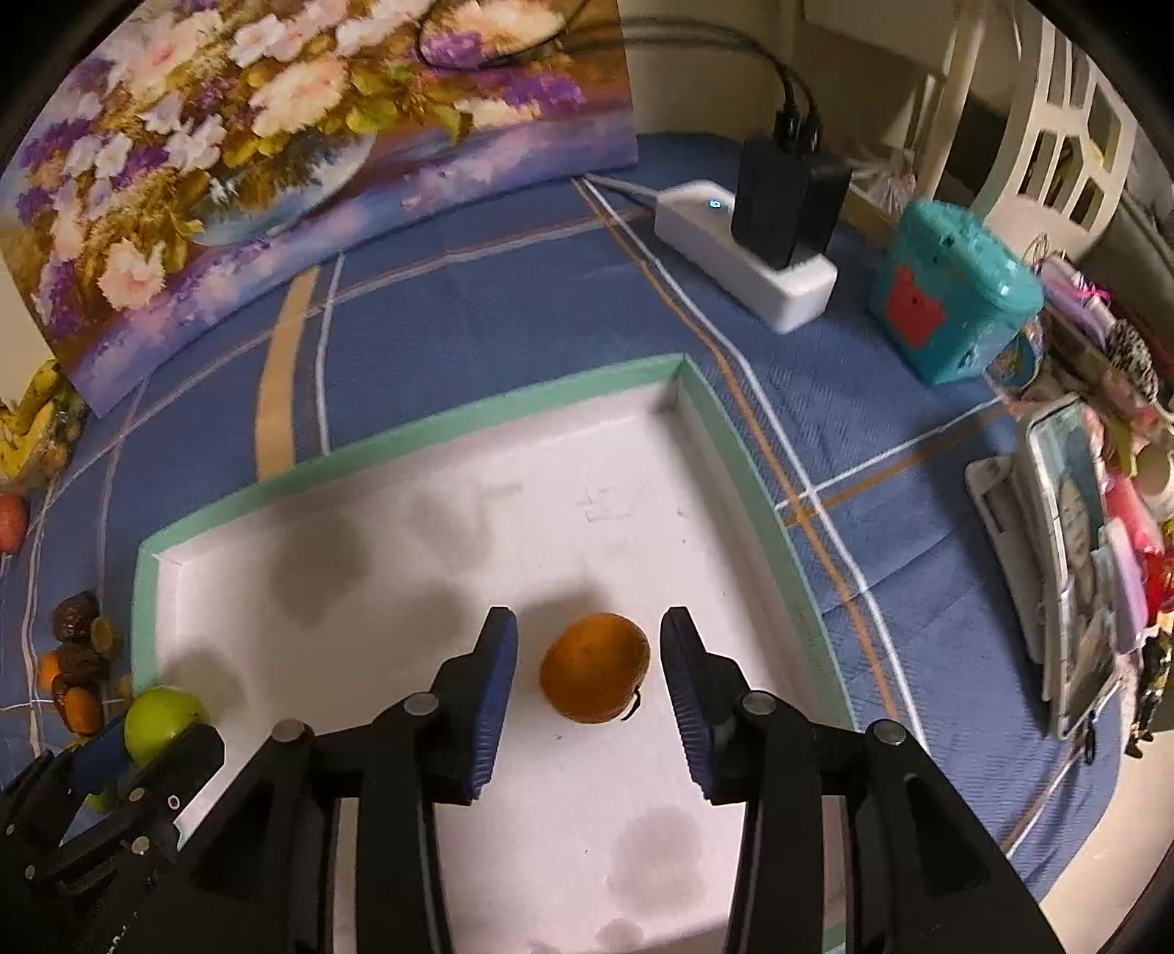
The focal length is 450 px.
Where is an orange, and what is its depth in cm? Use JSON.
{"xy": [596, 668], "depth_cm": 12.0}
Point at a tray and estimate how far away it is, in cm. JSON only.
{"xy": [470, 430], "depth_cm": 17.2}
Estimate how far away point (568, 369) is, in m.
0.20
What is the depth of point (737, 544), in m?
0.16
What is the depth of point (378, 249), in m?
0.27
